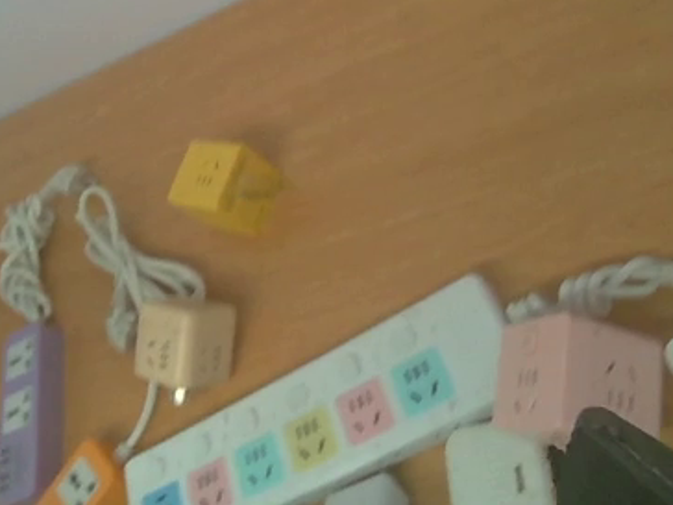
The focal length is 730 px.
Work out how far left or right the pink cube near (564, 365) is from the claw. [metres] Format: JSON Use signs: + is right.
=> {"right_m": 0.14}
What depth does the camera see the pink cube near (564, 365) at? [metres] Format: JSON
=> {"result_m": 0.35}
